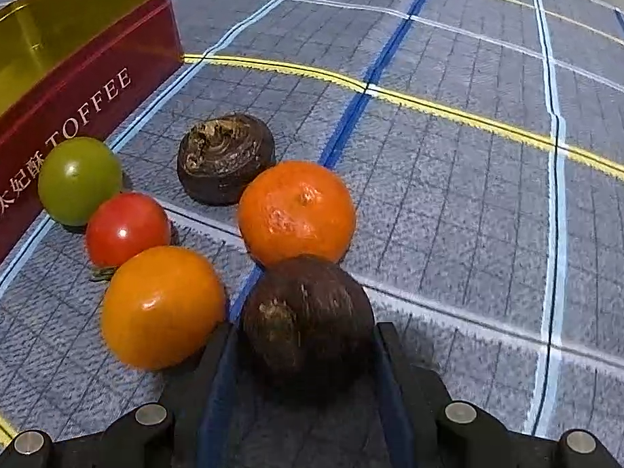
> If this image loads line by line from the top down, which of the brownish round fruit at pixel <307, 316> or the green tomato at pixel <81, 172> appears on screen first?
The green tomato
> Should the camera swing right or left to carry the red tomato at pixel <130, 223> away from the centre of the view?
Right
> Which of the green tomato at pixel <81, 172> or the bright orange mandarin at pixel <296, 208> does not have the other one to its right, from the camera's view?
The bright orange mandarin
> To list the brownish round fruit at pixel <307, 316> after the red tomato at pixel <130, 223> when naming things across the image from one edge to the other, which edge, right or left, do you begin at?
Left
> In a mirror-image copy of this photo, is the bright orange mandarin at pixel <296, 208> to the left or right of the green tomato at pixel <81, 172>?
Left
